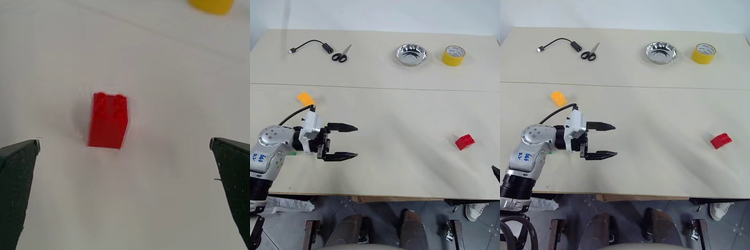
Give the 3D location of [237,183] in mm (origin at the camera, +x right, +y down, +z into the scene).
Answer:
(38, 20, 86)

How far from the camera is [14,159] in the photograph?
77 mm

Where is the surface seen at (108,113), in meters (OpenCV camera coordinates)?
(-0.014, -0.010, 0.203)

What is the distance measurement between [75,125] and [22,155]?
14.6 centimetres

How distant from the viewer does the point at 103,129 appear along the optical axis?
20.4cm

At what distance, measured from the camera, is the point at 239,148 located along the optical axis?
0.281 ft

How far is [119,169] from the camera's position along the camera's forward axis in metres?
0.206

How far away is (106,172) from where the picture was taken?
202 mm

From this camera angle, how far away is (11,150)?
81mm

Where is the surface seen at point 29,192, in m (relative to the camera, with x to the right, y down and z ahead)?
(-0.035, 0.025, 0.092)

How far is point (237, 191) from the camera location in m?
0.085

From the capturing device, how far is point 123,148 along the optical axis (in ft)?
0.728

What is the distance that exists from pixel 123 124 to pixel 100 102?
0.090ft

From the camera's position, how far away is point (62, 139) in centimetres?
21.6
